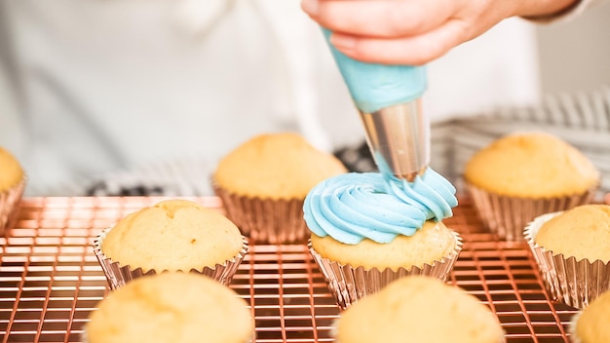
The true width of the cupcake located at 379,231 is 69 mm.
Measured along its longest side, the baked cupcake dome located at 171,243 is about 70 mm.
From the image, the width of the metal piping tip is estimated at 26 mm.
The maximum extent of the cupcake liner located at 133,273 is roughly 64 mm.
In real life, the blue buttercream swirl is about 71 mm long.
